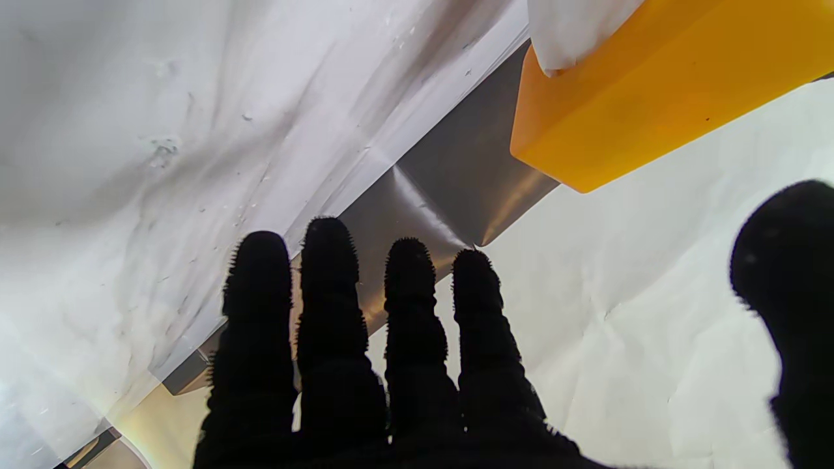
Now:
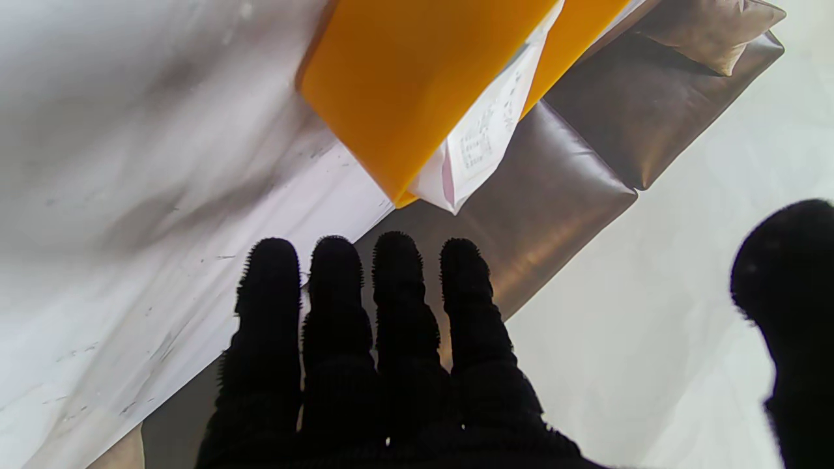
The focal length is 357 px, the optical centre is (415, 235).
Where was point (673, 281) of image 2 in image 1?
[708, 157]
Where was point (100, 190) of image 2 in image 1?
[339, 124]
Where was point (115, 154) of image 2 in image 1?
[349, 107]
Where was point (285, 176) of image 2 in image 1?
[406, 96]
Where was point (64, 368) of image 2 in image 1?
[294, 211]
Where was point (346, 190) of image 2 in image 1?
[436, 93]
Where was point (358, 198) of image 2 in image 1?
[442, 96]
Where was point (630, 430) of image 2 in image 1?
[639, 270]
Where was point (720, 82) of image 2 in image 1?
out of view
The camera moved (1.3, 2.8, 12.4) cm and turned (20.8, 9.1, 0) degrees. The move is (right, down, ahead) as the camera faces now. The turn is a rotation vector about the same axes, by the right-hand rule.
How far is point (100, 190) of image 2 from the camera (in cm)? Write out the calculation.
Same point in image 1: (339, 124)
Lens distortion: small
Corrected for the turn = (339, 124) rotated by (-20.8, -9.1, 0) degrees = (281, 255)
Disparity in x = 281 - 100 = 181 px
Pixels from centre = 281 - 415 = -134 px
Depth = (focal length * move right - pixels from centre * move ahead) / disparity = (357 * 1.3 - (-134) * 12.4) / 181 = (464.1 - (-1661.6)) / 181 = 2125.7 / 181 = 11.7 cm
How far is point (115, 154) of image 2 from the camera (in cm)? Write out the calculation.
Same point in image 1: (349, 107)
Lens distortion: small
Corrected for the turn = (349, 107) rotated by (-20.8, -9.1, 0) degrees = (293, 240)
Disparity in x = 293 - 115 = 178 px
Pixels from centre = 293 - 415 = -122 px
Depth = (focal length * move right - pixels from centre * move ahead) / disparity = (357 * 1.3 - (-122) * 12.4) / 178 = (464.1 - (-1512.8)) / 178 = 1976.9 / 178 = 11.1 cm
